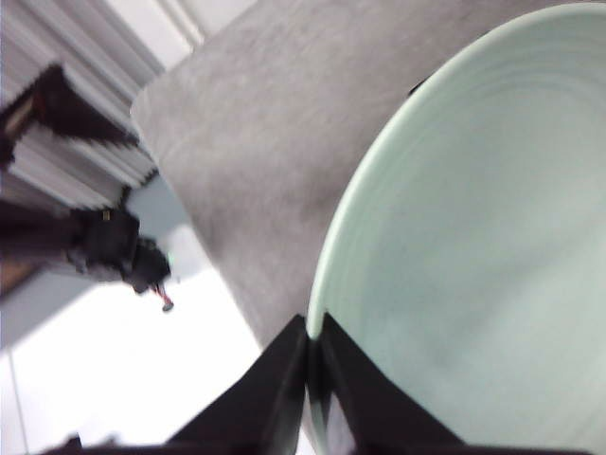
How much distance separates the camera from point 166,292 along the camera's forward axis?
0.592 metres

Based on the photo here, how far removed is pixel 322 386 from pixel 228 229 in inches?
20.02

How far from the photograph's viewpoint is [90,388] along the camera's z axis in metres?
0.567

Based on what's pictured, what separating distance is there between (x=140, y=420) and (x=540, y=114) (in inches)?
21.61

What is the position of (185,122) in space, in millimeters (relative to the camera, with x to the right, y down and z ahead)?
(-212, -175, 725)

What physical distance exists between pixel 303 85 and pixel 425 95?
0.594 metres

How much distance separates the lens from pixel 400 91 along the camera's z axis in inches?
23.72

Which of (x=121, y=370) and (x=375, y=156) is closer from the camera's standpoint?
(x=375, y=156)

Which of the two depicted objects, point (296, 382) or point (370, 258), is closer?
point (296, 382)

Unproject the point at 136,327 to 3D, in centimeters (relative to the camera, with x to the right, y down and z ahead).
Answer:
(-23.6, 13.8, 58.3)

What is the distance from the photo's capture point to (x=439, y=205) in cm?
14.1

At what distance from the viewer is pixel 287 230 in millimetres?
570

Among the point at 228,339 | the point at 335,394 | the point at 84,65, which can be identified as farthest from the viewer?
the point at 84,65

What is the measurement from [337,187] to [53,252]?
0.342m

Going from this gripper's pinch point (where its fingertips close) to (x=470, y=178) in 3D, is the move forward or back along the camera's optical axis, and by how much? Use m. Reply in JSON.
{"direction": "forward", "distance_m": 0.019}

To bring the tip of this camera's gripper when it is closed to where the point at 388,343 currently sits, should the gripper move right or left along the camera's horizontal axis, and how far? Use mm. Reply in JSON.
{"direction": "right", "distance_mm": 26}

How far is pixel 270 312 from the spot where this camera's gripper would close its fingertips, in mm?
416

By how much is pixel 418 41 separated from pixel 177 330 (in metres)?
0.531

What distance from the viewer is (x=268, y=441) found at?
7.0 centimetres

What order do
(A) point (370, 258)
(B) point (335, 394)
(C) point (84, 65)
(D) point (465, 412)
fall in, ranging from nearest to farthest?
1. (B) point (335, 394)
2. (A) point (370, 258)
3. (D) point (465, 412)
4. (C) point (84, 65)

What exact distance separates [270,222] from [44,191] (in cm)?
142.3

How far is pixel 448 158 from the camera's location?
0.439 feet

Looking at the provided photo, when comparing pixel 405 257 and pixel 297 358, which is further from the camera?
pixel 405 257

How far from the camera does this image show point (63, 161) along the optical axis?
1.589 m

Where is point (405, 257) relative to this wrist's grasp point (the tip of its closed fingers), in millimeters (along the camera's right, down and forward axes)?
(31, -19, 20)

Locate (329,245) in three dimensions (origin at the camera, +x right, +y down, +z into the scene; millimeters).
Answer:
(5, 5, 105)

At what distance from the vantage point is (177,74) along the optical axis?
78.6 centimetres
